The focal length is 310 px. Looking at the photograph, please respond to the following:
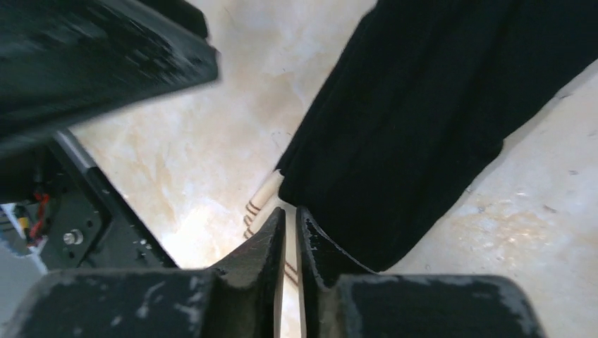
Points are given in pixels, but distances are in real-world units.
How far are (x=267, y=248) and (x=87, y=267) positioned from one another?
0.823 ft

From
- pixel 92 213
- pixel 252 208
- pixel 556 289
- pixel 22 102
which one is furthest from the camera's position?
pixel 92 213

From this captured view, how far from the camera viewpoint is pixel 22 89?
8.5 centimetres

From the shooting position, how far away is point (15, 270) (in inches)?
12.10

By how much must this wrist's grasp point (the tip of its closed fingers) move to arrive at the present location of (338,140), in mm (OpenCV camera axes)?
(24, -36, 11)

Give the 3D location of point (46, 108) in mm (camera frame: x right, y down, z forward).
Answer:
(-76, -19, 90)

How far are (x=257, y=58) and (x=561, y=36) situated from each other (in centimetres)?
14.7

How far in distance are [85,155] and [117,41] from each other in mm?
218

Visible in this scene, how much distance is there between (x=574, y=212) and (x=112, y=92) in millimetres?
187

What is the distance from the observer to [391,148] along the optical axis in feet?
0.490

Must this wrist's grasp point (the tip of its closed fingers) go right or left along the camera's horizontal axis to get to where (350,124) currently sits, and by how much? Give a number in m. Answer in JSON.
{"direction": "right", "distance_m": 0.030}

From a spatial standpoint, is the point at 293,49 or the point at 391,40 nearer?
the point at 391,40

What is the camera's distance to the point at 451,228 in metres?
0.151

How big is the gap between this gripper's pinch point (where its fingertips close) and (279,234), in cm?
3.7

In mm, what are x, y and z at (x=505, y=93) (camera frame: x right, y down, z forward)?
(90, -34, 131)

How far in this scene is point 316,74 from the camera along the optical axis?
0.171 metres

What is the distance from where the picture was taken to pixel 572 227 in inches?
5.20

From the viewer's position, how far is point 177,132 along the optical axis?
0.705ft

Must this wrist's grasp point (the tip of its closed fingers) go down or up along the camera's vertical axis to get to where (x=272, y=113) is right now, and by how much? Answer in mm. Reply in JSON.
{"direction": "up", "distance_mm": 55}

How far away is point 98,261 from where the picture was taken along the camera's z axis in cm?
25.9

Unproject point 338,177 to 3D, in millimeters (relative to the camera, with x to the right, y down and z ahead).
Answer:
(20, 4, 161)

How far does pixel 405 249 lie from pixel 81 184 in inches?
10.11

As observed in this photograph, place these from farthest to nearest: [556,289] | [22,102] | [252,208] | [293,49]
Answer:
1. [252,208]
2. [293,49]
3. [556,289]
4. [22,102]

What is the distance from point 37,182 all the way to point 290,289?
240 mm

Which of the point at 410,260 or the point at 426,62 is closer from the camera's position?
the point at 426,62

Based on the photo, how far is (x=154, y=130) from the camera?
223 millimetres

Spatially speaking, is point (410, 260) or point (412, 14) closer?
point (412, 14)
